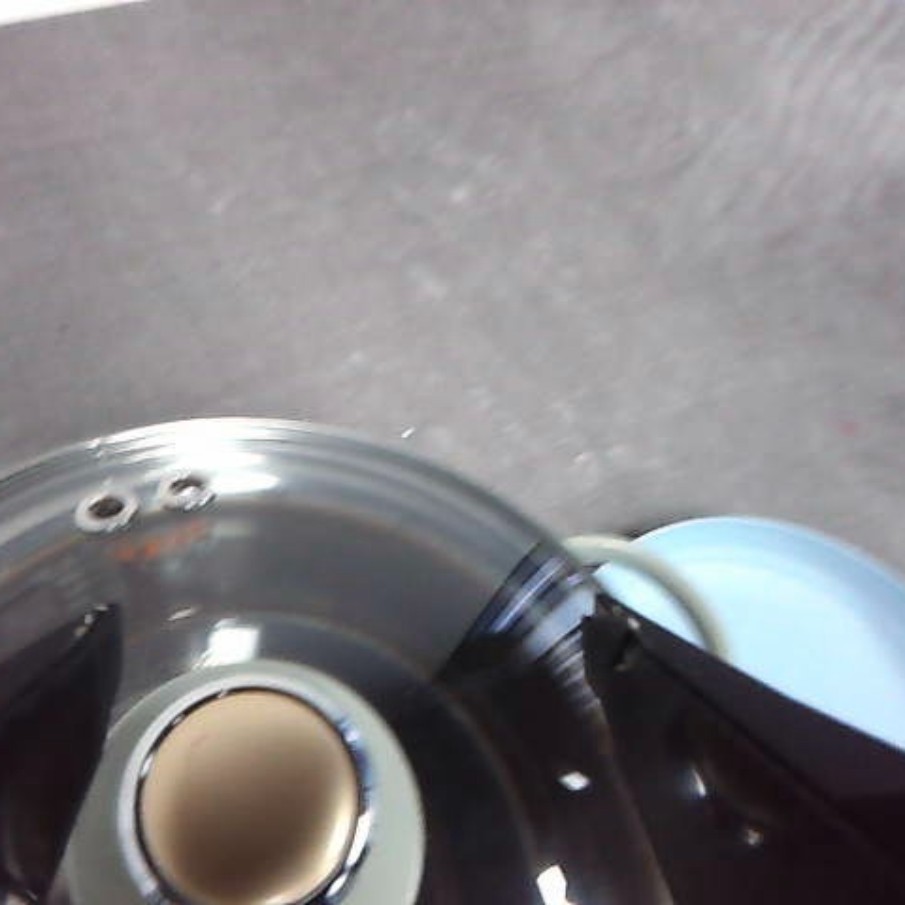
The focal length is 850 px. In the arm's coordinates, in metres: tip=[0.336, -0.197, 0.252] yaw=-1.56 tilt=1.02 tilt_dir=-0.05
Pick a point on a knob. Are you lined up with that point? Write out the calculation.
Knob: at (251, 802)
Where the gripper would land if lowered straight down: (337, 767)
Offset right in the image ≈ -0.016 m
Offset up in the image ≈ -0.007 m
Image right, in the arm's axes = (cos(yaw), sin(yaw)) = (cos(-1.56), sin(-1.56)) = (0.011, -1.000)
Image up, in the arm's axes = (-sin(yaw), cos(yaw)) = (1.000, 0.011)
Move = offset right × image right + offset up × image up = -0.016 × (0.011, -1.000) + (-0.007) × (1.000, 0.011) = (-0.007, 0.016) m
Goal = tip + move = (0.336, -0.197) + (-0.007, 0.016) = (0.329, -0.181) m
Length of the move = √((-0.007)² + 0.016²) = 0.017 m
Lined up (within 0.02 m)? 0.017 < 0.02, so yes
